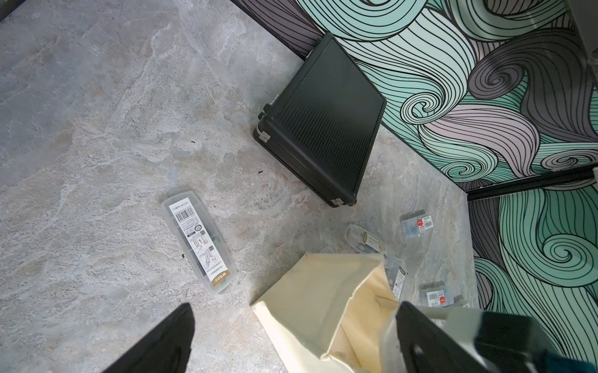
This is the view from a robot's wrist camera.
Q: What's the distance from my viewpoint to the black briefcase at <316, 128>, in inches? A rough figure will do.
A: 15
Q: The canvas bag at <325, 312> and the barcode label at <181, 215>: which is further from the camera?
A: barcode label
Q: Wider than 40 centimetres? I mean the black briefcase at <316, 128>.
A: no
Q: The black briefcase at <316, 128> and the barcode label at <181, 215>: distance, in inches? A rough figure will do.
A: 10
